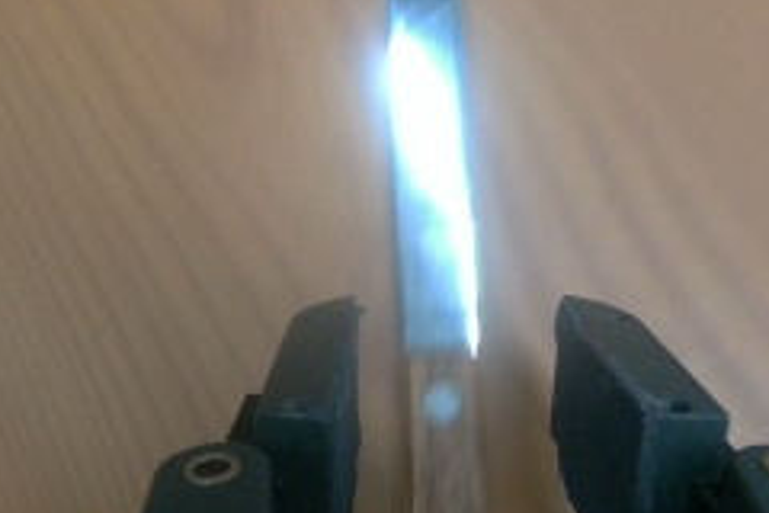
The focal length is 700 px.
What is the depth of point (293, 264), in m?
0.13
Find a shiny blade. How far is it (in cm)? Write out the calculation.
Position in the image: (434, 193)
Edges: (397, 146), (464, 142)
Apparent size = √((464 - 397)² + (146 - 142)²) = 67 px
Physical size ≈ 1.3 cm
Distance from the camera = focal length · physical size / apparent size = 700 · 1.3 / 67 = 13.6 cm
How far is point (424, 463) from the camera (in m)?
0.12
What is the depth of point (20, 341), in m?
0.14
